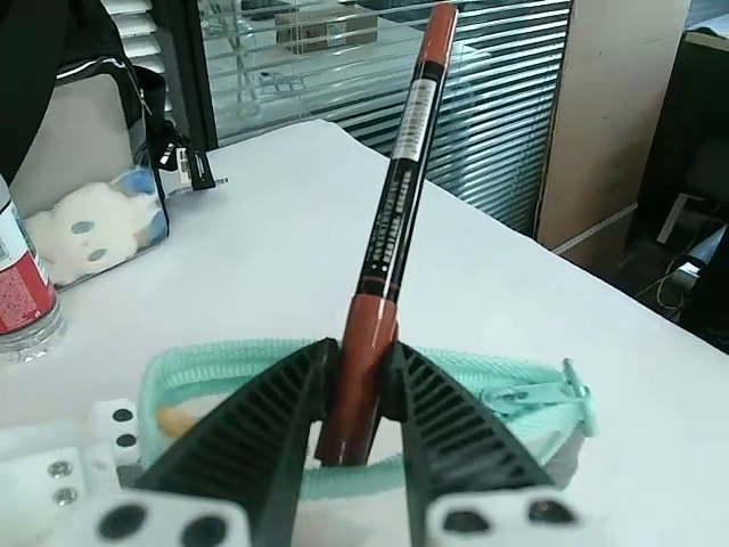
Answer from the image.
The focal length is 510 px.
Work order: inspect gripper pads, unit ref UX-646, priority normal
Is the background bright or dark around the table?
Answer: The table area is brightly lit, with the white surface looking washed out in places.
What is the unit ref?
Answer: UX-646
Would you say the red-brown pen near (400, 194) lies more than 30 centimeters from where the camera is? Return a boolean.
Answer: false
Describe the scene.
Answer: A black-fingered gripper holds a red-brown and black pen over a mint-green zippered pouch on a white table. A bottle with a red and white label and a clear-sided bag with a plush-looking white character sit on the left. Window blinds and a dark area with cables are in the background.
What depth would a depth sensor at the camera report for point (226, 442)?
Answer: 9.4 centimeters or so.
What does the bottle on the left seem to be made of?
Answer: It seems to be made of clear plastic.
